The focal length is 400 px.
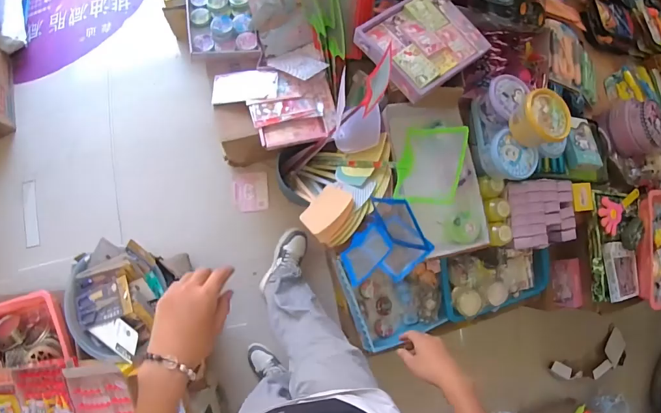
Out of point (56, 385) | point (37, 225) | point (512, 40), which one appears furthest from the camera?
point (37, 225)

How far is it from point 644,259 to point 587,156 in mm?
506

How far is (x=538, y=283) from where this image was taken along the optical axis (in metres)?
1.32

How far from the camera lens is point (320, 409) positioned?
496 millimetres

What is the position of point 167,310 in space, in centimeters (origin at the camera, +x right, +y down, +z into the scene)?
(-19.1, 11.8, 43.1)

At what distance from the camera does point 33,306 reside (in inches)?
39.82

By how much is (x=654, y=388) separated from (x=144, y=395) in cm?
271.5

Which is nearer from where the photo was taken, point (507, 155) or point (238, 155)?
point (507, 155)

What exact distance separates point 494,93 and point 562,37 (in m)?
0.50

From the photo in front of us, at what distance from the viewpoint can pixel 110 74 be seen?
1.38m

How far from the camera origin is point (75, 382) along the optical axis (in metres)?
0.85

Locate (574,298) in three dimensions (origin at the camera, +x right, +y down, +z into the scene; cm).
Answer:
(92.4, 31.2, 128.0)

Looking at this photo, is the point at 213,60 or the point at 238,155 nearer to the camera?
the point at 213,60

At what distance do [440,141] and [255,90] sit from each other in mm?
559

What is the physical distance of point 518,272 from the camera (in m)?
1.29

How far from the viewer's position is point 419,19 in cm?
92.5

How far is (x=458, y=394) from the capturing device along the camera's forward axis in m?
0.55

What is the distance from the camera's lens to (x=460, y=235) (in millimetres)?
1078

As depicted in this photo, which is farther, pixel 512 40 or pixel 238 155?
pixel 238 155

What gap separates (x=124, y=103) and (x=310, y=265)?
952 mm

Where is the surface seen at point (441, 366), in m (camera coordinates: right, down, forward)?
(0.186, 0.258, 0.606)

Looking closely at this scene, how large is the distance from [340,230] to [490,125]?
512mm

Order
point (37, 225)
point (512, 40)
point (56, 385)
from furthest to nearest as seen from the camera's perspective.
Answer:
point (37, 225), point (512, 40), point (56, 385)
